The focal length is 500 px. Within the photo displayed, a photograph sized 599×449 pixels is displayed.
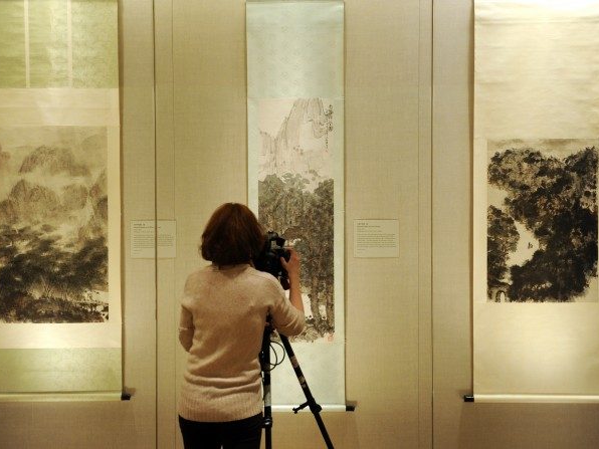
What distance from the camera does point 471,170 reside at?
9.45ft

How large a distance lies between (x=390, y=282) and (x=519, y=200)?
2.84 feet

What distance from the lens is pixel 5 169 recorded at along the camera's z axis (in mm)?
2917

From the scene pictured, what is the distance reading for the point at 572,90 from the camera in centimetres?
284

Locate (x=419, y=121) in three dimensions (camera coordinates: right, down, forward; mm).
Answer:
(683, -589, 2872)

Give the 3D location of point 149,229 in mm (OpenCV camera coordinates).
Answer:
(-866, 29, 2906)

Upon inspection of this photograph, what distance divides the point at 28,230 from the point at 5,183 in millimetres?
303

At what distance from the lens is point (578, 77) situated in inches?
112

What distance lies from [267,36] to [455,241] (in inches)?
62.2

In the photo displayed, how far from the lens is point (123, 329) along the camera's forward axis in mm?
2926

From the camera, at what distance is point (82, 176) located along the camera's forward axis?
2910 millimetres

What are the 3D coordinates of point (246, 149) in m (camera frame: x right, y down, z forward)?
(-0.30, -0.43, 2.87)

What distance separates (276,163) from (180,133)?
58cm

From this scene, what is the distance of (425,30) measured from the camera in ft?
9.42

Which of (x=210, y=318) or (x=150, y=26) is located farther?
(x=150, y=26)

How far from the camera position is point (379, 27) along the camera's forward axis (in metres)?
2.87

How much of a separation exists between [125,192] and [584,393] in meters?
2.86

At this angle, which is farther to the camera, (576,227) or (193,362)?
(576,227)

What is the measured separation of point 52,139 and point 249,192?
3.88ft

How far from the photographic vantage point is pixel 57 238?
115 inches

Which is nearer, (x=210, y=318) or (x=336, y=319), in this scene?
(x=210, y=318)
